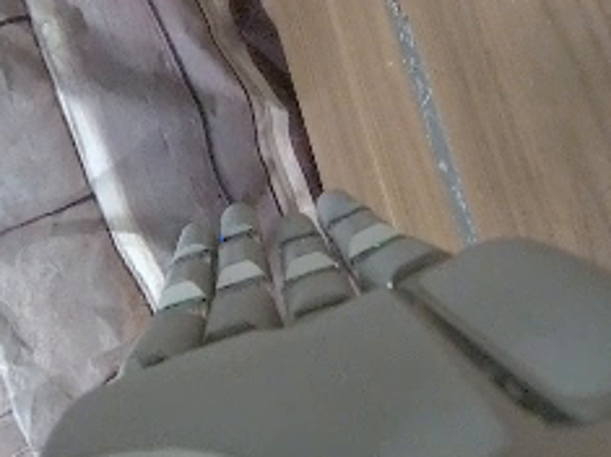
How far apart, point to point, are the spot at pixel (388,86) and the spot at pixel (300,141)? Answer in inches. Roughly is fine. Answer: Estimated: 10 in.
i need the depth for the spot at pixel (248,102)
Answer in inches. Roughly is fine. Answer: I'd estimate 22 in.
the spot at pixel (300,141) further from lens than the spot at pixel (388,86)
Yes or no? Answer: Yes.
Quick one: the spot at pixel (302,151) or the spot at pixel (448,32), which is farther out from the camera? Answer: The spot at pixel (302,151), I'd say.
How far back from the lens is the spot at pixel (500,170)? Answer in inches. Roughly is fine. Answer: It's roughly 10 in from the lens.
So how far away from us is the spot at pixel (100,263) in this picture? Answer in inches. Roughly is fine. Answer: Maybe 20 in.
